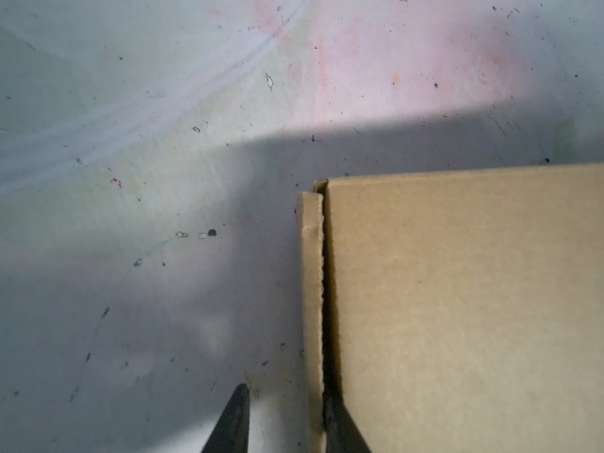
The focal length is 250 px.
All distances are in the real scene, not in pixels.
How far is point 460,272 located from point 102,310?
15.4 cm

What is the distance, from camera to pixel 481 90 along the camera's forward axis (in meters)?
0.21

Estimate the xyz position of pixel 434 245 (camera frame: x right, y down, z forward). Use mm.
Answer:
(56, 8, 113)

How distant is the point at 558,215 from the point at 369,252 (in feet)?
0.34

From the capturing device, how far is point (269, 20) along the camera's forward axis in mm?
150

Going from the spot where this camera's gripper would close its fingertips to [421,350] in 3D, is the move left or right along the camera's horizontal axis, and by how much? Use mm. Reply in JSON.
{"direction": "right", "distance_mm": 56}

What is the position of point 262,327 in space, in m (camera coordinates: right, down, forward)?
(-0.020, 0.047, 0.121)

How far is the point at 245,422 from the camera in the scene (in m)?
0.08

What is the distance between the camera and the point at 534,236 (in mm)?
130

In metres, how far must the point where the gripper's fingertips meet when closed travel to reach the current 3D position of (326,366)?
0.02

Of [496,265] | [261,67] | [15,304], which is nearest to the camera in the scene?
[15,304]

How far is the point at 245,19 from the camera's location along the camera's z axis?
145 mm

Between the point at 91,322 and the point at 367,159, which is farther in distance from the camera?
the point at 367,159

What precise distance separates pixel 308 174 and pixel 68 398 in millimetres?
143

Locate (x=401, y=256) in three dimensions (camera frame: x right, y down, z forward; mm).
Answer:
(40, 12, 108)

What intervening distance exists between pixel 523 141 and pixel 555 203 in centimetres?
10.1

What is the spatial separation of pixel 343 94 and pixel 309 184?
0.192ft

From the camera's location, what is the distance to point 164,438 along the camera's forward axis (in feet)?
0.32

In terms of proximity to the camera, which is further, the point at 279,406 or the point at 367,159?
the point at 367,159

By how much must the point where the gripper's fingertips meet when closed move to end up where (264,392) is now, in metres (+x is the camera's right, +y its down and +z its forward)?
(-0.010, 0.017, 0.027)

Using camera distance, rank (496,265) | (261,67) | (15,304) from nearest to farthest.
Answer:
(15,304) → (496,265) → (261,67)

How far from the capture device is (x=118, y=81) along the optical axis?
0.382 feet

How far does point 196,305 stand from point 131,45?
0.12 metres

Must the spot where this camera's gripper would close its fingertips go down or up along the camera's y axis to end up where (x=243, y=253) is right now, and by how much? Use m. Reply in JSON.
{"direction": "up", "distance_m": 0.045}

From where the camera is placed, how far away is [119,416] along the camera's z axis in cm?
9.5

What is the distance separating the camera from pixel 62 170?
10.3 cm

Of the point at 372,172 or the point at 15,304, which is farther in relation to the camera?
the point at 372,172
